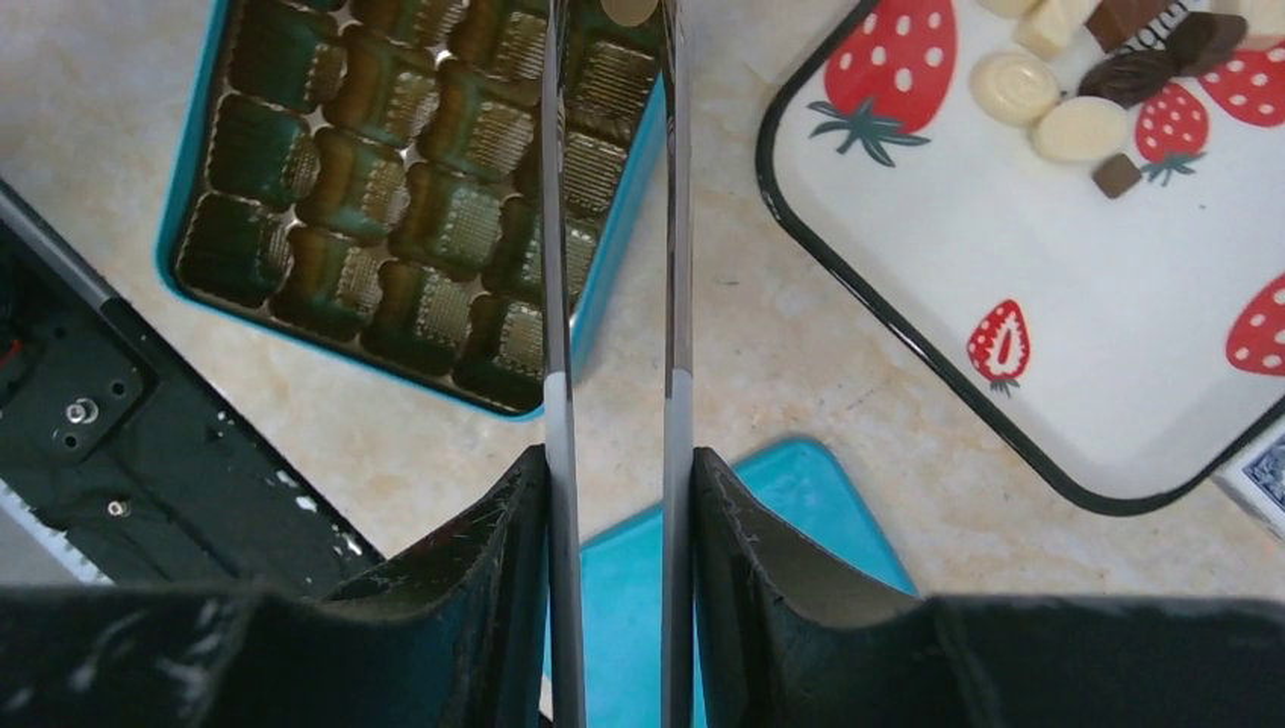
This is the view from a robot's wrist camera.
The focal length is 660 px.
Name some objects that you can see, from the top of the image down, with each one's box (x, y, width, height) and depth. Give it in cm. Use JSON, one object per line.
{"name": "white strawberry tray", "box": [758, 0, 527, 514], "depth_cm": 30.9}
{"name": "blue compartment box", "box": [156, 0, 508, 419], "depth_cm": 30.1}
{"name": "brown chocolate", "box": [1165, 12, 84, 64], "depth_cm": 27.5}
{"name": "brown chocolate", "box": [1079, 50, 97, 59], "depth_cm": 28.0}
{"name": "white chocolate", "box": [970, 52, 91, 75], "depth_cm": 28.6}
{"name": "white chocolate", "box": [1032, 97, 98, 65], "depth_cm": 28.4}
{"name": "brown chocolate", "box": [1093, 153, 50, 46], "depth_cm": 29.5}
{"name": "blue plastic lid", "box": [582, 438, 333, 290], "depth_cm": 32.2}

